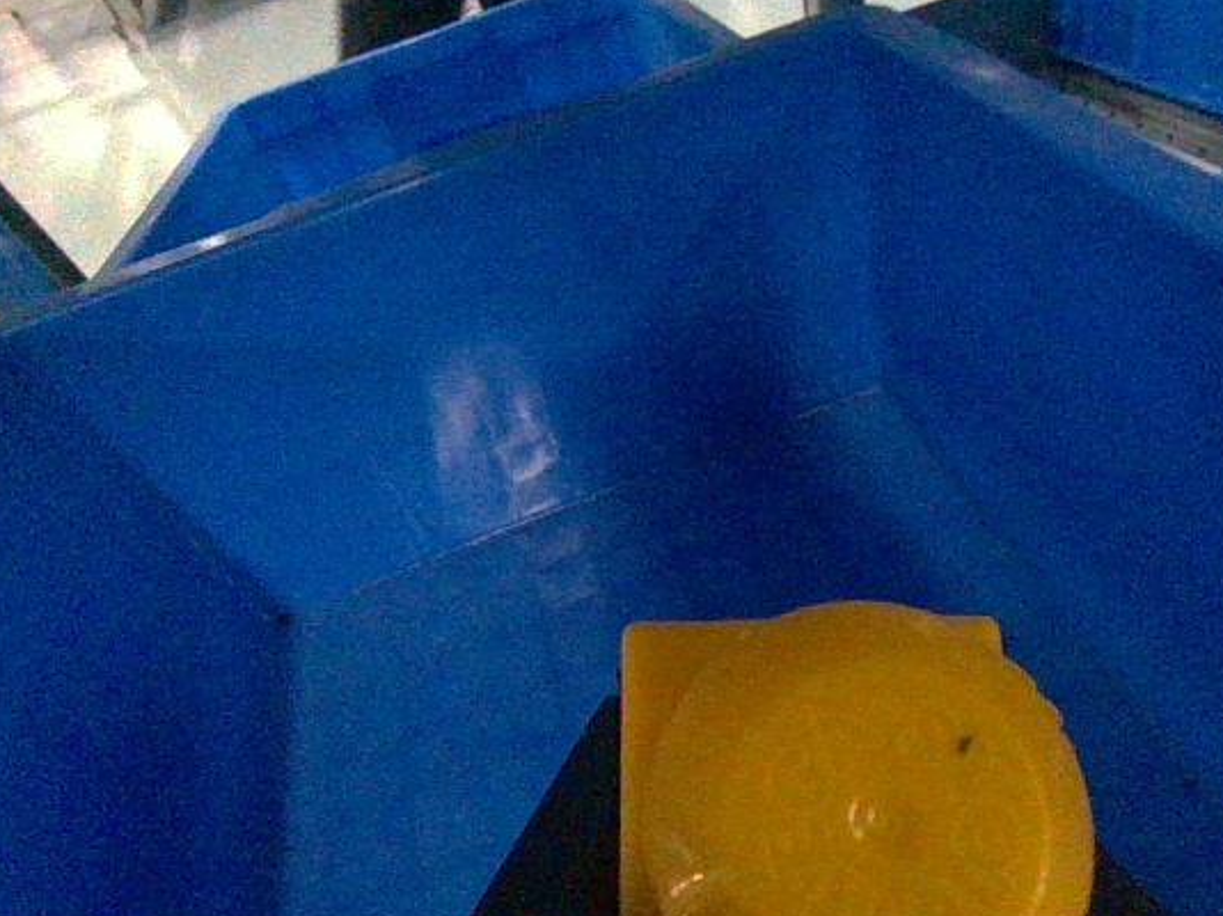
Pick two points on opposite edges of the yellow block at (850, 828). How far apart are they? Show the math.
True span ≈ 3.4 cm
Edge pixels: (624, 828), (1091, 828)
Apparent span = 1091 − 624 = 467 px
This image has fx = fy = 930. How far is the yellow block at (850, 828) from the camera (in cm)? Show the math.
Distance = focal length × true span ÷ apparent span = 930 × 3.4 ÷ 467 = 6.8 cm
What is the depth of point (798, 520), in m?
0.393
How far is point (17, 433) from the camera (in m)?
0.314
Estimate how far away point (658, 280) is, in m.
0.372
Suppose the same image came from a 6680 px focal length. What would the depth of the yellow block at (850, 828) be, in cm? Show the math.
Distance = focal length × true span ÷ apparent span = 6680 × 3.4 ÷ 467 = 48.6 cm
